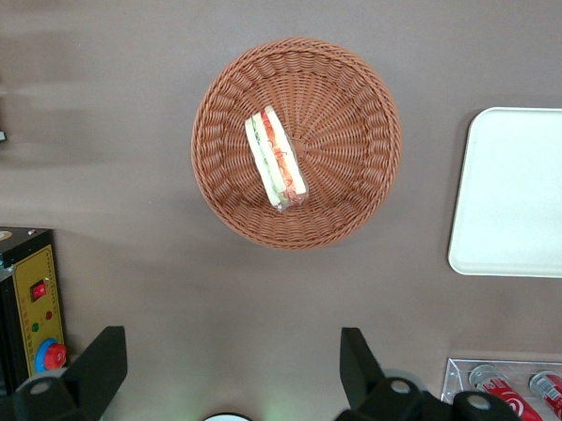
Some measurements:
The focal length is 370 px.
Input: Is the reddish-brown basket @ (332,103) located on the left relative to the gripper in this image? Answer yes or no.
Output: No.
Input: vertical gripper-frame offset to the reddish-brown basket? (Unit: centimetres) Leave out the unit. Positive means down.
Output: -15.2
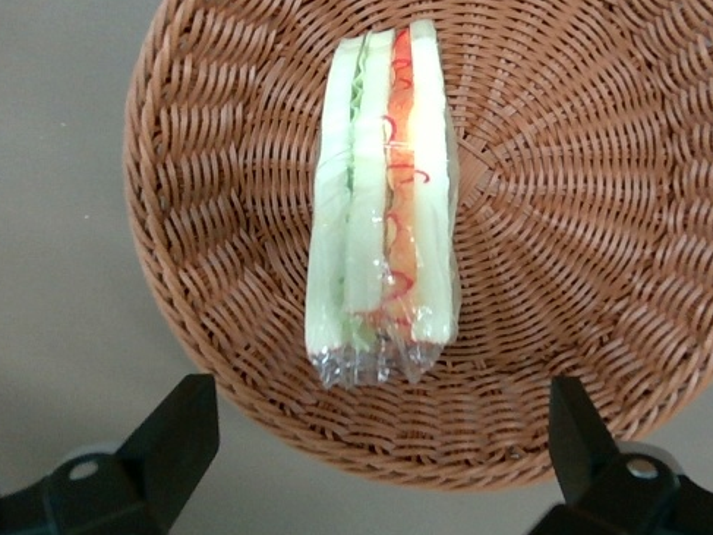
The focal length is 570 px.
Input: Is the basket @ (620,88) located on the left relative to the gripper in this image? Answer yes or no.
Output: No.
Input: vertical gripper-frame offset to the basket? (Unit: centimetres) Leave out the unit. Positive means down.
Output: -8.8
